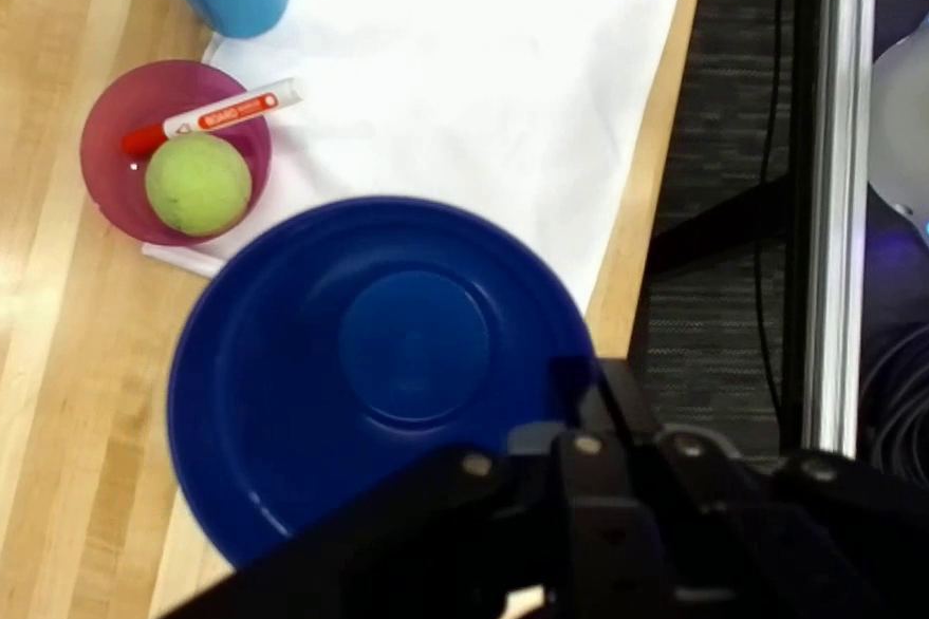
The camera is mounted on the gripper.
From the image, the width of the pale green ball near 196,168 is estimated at 0.06 m.
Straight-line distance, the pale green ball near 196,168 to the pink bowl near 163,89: 0.07 m.
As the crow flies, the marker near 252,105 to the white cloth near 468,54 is 0.16 m.
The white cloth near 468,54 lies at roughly 0.55 m from the camera.
